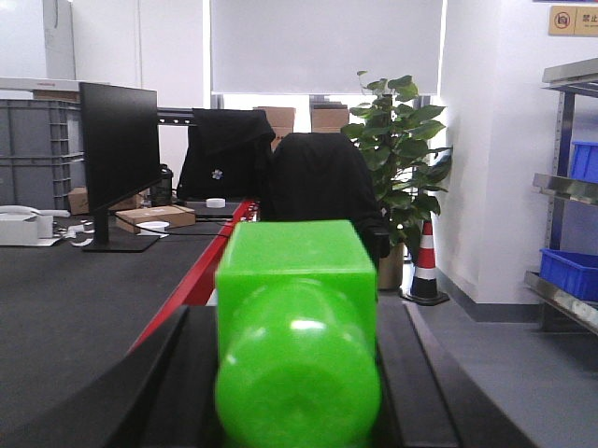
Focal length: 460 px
Seen from the camera, the bright green block seen at x=297, y=281 lies at a depth of 0.3 ft.
A straight line from the bright green block seen at x=297, y=281 to the monitor seen at x=117, y=150 would be 4.1 ft long.
Relative to the camera, the surface at x=420, y=120 is deeper than the monitor seen at x=117, y=150 by 5.4 ft.
In camera coordinates, the surface at x=453, y=190 has a depth of 9.5 ft.
The surface at x=144, y=105 lies at a distance from the surface at x=420, y=120 of about 6.4 ft.
The depth of the surface at x=181, y=211 is 5.4 ft.
Comparing the surface at x=547, y=91 with the surface at x=445, y=142, the object at greater depth is the surface at x=445, y=142.
